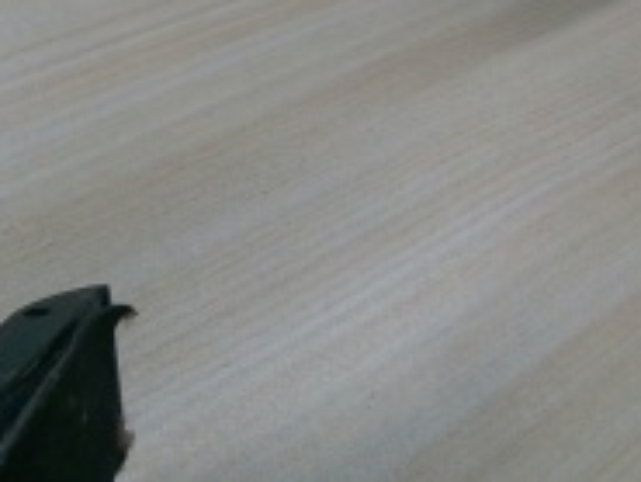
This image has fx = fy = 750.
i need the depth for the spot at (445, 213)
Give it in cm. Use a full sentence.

The spot at (445, 213) appears at a camera distance of 17.3 centimetres.

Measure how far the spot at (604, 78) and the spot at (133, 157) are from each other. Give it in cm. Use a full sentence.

As the crow flies, the spot at (604, 78) to the spot at (133, 157) is 12.8 centimetres.

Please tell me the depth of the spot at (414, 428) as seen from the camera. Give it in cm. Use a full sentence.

Measured from the camera, the spot at (414, 428) is 14.4 centimetres away.

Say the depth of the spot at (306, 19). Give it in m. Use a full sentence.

The spot at (306, 19) sits 0.196 metres from the camera.

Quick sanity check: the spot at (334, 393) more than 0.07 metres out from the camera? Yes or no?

Yes.

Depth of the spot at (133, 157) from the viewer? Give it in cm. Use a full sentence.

Along the camera's viewing axis, the spot at (133, 157) is 16.5 centimetres out.

